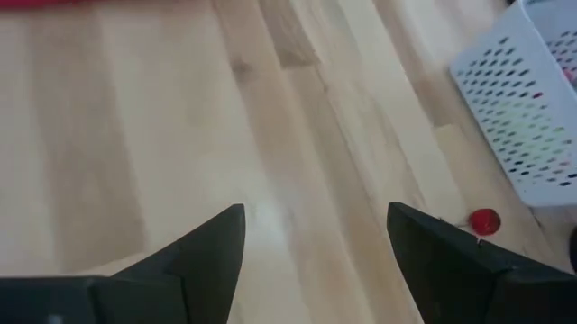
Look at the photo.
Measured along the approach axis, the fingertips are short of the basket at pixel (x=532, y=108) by 0.162 m.
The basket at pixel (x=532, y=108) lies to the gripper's right.
